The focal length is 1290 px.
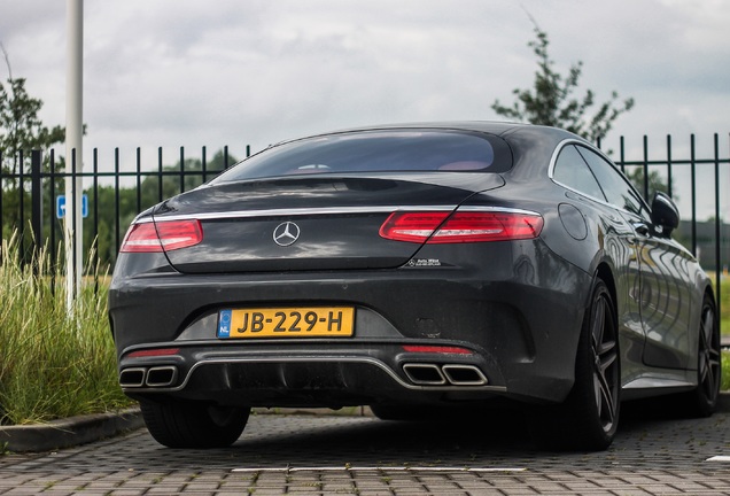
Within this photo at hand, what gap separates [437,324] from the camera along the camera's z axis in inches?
203

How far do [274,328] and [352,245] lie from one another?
1.55 feet

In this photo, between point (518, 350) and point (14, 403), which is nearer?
point (518, 350)

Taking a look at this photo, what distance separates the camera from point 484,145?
5.99 meters

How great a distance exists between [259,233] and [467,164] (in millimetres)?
1022

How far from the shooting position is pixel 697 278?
816 cm

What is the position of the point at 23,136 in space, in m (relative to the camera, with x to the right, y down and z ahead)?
(-6.04, -1.98, 22.86)

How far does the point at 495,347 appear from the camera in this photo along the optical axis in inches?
204

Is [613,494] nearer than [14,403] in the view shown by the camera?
Yes

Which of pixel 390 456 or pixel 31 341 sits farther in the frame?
pixel 31 341

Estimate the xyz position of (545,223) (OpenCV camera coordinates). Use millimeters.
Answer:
(767, -105, 5477)

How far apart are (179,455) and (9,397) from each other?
1.30m

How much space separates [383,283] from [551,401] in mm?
942

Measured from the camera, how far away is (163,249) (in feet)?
18.3

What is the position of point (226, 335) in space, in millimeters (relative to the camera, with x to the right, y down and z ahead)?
(-576, 366, 5383)

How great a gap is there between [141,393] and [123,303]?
0.42m

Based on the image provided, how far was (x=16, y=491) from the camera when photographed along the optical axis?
4.93 m

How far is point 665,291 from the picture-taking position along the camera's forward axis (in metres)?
7.34

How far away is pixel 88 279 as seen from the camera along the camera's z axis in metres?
9.03

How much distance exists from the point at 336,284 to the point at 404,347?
14.7 inches

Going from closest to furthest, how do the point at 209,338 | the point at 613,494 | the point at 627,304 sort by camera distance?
the point at 613,494, the point at 209,338, the point at 627,304

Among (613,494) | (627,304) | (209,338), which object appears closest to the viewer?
(613,494)

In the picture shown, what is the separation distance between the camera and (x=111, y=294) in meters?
5.71
